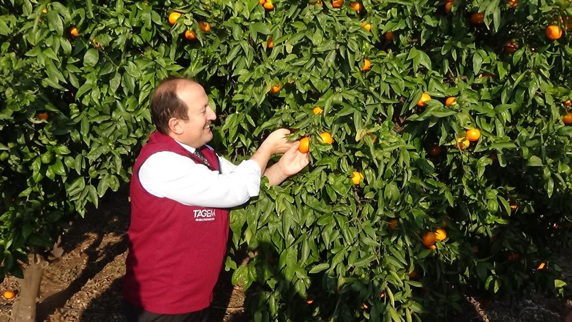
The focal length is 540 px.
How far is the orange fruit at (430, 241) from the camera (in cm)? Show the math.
Edge pixels: (430, 231), (430, 249)
Physical size ≈ 7.4 cm
Apparent size = 249 - 231 = 18 px
Distance from the camera = focal length * physical size / apparent size = 540 * 7.4 / 18 = 222.0 cm
